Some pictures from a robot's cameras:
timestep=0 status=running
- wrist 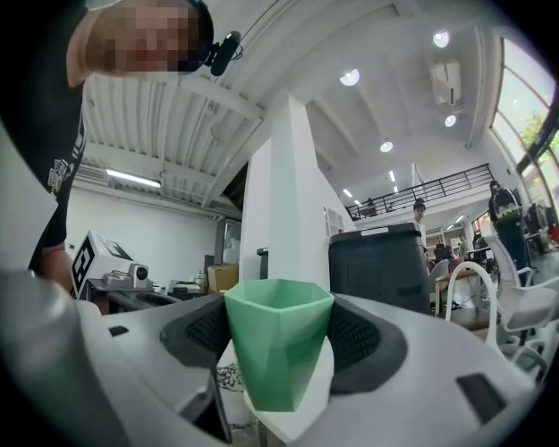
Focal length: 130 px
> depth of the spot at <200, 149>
6.3 feet
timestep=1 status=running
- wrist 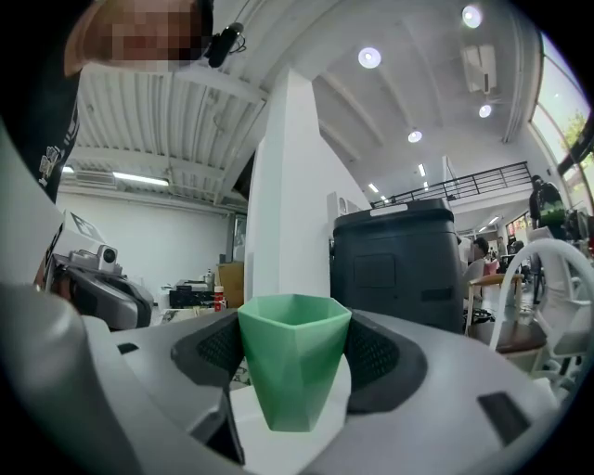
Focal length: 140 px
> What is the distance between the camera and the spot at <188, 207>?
10.1 feet
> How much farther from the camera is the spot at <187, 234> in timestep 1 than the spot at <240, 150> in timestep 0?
4.8 feet
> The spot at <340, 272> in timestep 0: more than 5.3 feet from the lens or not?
no
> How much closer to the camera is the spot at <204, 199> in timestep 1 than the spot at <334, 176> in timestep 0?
7.7 feet
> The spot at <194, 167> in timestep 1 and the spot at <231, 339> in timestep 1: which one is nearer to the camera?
the spot at <231, 339> in timestep 1
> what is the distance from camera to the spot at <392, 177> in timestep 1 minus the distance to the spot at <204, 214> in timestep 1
4.7 feet
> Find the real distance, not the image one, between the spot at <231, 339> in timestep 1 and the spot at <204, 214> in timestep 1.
14.3 feet
